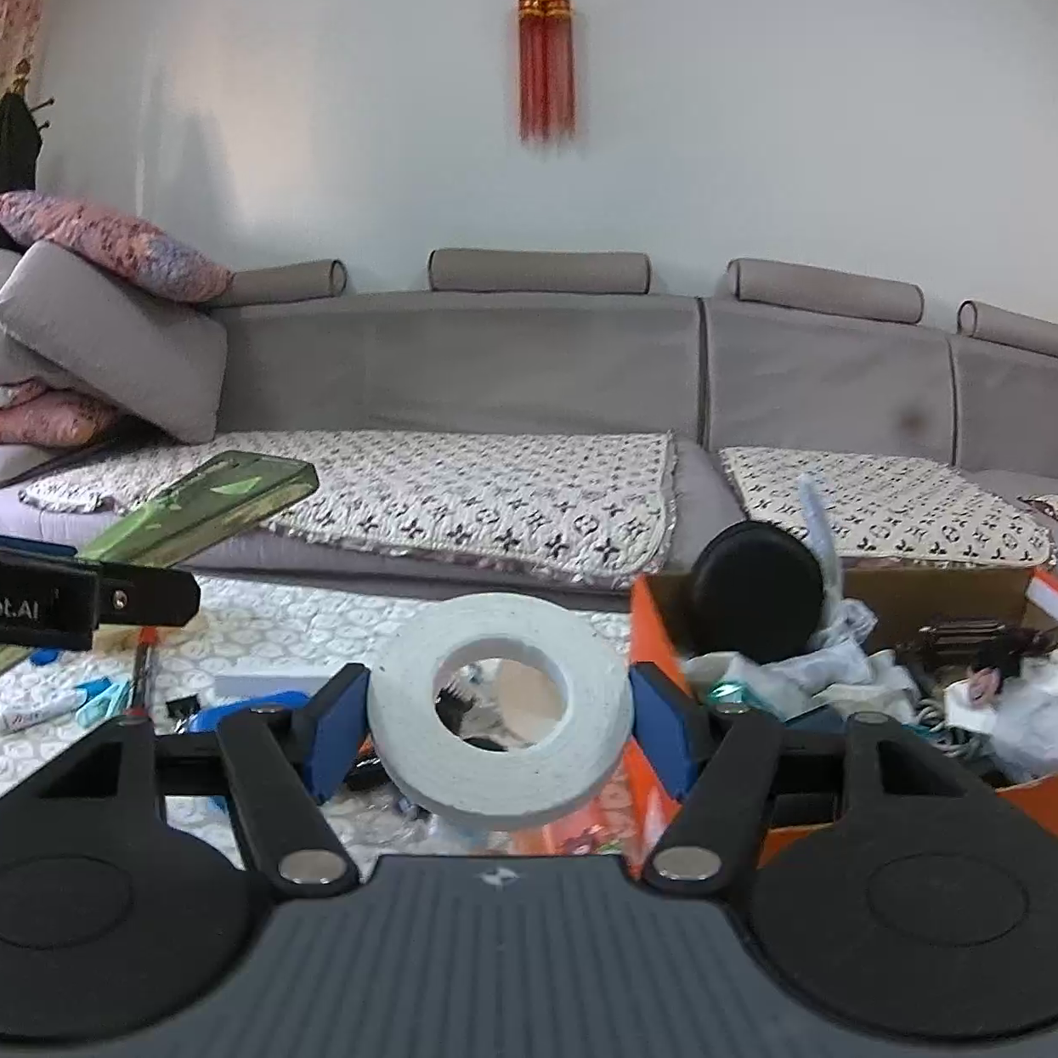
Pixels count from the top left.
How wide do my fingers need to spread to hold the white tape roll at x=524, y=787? In reality, the white tape roll at x=524, y=787 is 0.044 m wide.
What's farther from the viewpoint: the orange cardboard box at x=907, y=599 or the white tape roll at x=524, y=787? Of the orange cardboard box at x=907, y=599 and the white tape roll at x=524, y=787, the one farther from the camera is the orange cardboard box.
